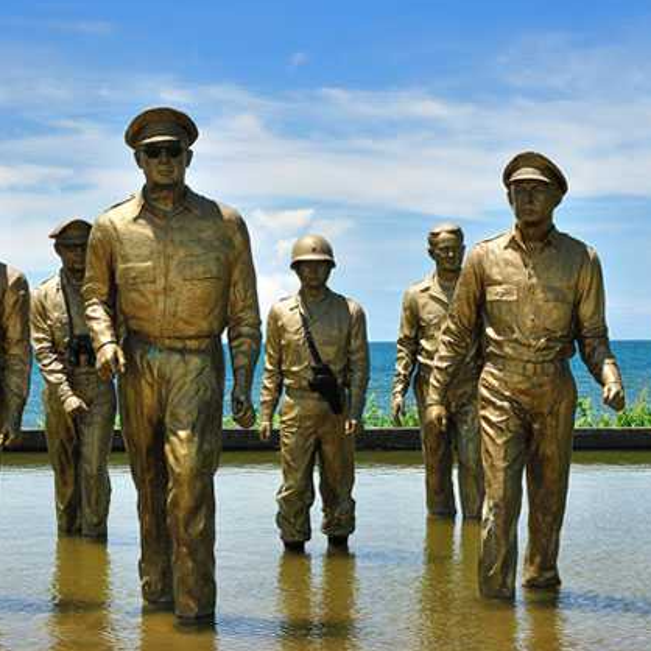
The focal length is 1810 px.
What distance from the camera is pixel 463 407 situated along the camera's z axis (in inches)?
560

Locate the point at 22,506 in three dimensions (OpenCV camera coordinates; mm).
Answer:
(-2492, 1493, 14904)

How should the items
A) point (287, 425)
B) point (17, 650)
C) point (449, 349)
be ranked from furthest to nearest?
point (287, 425), point (449, 349), point (17, 650)

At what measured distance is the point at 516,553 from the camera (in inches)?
398

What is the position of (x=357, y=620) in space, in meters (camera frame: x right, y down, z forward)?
(0.17, 1.55, 9.53)

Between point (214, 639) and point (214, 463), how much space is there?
1011 millimetres

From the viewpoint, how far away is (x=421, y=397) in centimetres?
1522

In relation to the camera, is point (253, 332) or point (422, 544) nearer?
point (253, 332)

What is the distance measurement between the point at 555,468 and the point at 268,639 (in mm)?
2226

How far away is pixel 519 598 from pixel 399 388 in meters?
4.57

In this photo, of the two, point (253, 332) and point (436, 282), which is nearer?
point (253, 332)

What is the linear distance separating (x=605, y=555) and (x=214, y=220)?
397 centimetres

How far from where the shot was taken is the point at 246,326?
9551mm

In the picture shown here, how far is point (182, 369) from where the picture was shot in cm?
945

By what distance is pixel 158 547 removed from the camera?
32.3 ft

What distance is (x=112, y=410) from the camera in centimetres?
1337

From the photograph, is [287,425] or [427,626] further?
[287,425]

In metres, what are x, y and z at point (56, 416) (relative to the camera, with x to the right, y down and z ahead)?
(-2.00, 0.68, 13.47)

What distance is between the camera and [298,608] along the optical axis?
9.94 metres

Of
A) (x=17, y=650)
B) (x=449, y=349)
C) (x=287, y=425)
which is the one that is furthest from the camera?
(x=287, y=425)

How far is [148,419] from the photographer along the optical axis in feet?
31.4

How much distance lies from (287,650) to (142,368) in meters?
1.75

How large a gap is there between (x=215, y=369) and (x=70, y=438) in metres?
4.13
